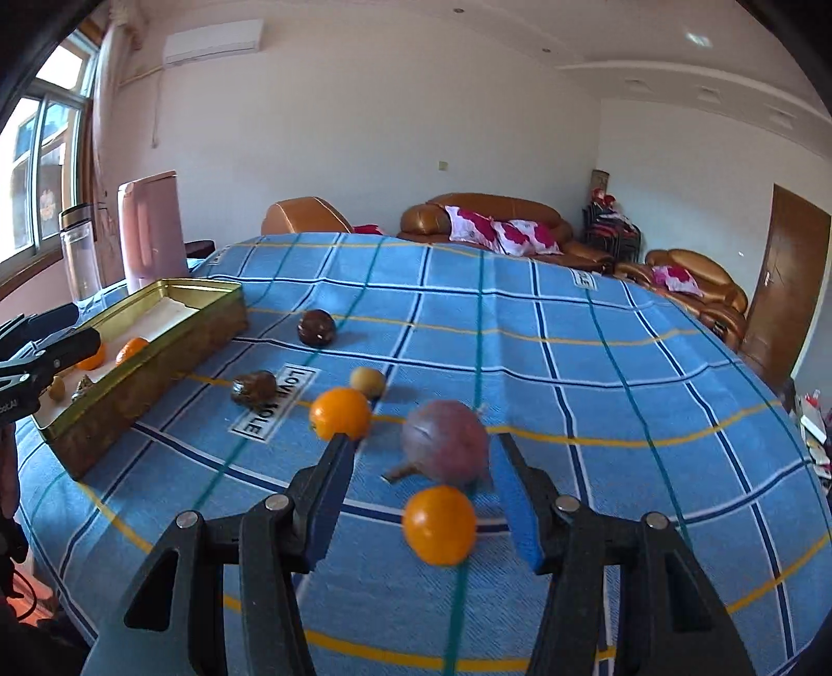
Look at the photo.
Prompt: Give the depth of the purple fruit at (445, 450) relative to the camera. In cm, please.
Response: 15.9

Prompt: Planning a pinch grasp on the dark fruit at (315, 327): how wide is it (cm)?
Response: 4.0

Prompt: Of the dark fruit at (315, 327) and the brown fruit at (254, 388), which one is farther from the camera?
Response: dark fruit

